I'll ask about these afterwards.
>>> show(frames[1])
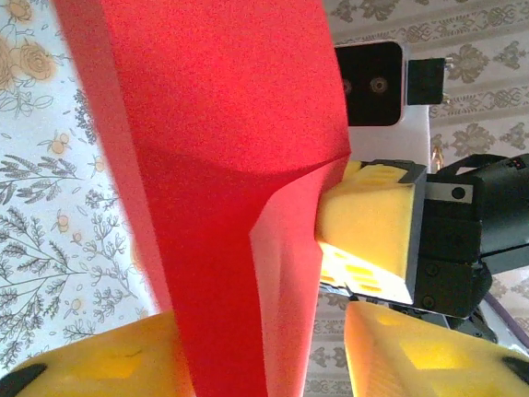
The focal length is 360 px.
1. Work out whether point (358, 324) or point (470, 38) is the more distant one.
Looks like point (470, 38).
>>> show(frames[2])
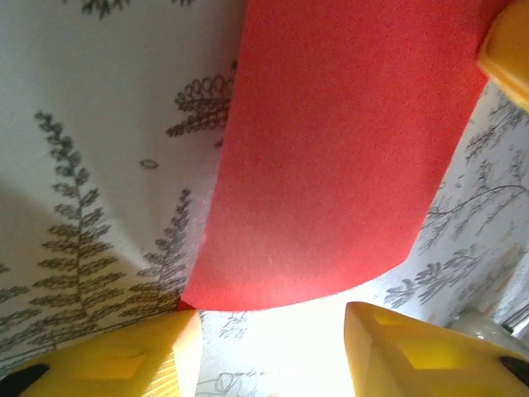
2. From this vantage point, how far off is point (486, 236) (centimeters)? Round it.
Around 21 centimeters.
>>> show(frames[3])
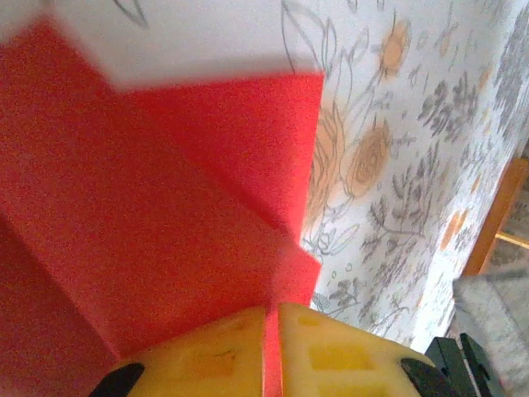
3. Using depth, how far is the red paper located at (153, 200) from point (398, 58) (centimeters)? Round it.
About 10 centimeters, straight-line.
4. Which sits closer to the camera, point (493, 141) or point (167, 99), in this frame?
Point (167, 99) is closer.
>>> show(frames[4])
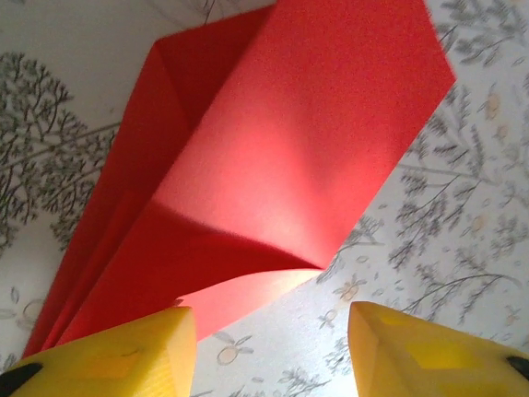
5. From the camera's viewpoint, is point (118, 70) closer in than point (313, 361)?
Yes
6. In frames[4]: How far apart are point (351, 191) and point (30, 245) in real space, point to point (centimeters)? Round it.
Somewhere around 12 centimeters.
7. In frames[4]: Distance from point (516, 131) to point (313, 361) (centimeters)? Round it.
I get 18 centimeters.
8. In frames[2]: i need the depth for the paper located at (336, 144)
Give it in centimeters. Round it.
9 centimeters.
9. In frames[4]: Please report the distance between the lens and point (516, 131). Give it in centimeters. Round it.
It's 21 centimeters away.
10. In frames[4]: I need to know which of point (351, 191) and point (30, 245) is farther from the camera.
It would be point (351, 191).
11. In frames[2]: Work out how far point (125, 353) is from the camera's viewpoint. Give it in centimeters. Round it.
I'd say 7 centimeters.
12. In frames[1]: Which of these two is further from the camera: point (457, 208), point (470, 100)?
Point (470, 100), I'd say.
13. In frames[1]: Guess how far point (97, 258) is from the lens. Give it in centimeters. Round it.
It's 32 centimeters away.
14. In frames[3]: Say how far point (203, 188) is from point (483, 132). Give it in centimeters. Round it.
Close to 28 centimeters.
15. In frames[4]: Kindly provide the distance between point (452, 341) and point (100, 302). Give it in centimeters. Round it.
~10 centimeters
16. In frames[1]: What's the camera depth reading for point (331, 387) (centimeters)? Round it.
I'd say 78 centimeters.
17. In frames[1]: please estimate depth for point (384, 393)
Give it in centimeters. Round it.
6 centimeters from the camera.
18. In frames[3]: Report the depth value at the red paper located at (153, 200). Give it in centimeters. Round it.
The camera is 6 centimeters from the red paper located at (153, 200).
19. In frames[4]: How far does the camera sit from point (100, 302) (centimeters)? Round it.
Estimated at 12 centimeters.
